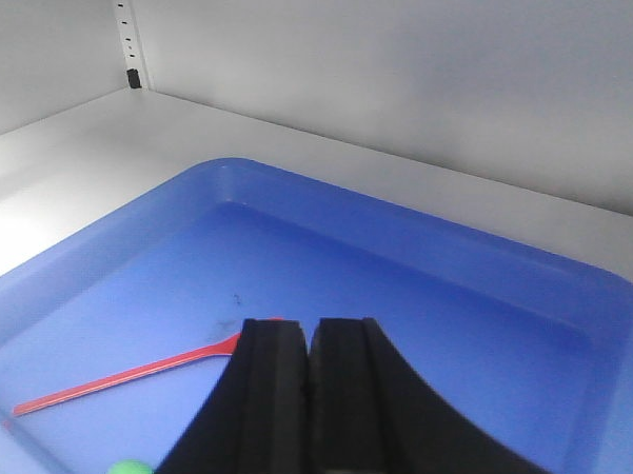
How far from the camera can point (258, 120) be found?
1.901 feet

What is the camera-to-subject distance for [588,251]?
0.374 meters

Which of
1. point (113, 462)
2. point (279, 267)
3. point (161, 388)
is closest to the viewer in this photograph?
point (113, 462)

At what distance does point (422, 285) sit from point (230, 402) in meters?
0.267

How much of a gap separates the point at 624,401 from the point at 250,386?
214 millimetres

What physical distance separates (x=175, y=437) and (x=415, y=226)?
0.634ft

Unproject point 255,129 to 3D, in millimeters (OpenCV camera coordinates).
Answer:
(-66, -117, 561)

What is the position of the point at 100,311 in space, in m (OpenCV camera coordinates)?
(-0.133, 0.046, 0.324)

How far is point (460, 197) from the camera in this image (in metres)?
0.436

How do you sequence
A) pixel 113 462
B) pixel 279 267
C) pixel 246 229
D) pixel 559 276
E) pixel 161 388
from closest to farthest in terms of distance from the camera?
pixel 113 462, pixel 161 388, pixel 559 276, pixel 279 267, pixel 246 229

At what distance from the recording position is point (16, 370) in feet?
0.937

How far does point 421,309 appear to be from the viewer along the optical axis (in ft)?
1.058

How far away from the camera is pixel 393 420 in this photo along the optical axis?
0.076 meters

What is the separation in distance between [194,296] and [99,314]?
0.187ft

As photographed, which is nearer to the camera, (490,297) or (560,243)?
(490,297)

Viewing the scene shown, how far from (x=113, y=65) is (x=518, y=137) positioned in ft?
1.590

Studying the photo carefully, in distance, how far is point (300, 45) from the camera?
50.1cm

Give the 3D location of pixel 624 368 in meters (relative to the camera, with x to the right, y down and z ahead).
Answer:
(0.145, 0.062, 0.253)

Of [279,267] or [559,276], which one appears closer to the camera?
[559,276]

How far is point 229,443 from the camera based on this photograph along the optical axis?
0.075m

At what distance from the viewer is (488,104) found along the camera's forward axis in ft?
1.398

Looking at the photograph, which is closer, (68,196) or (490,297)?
(490,297)

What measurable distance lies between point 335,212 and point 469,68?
0.544 ft
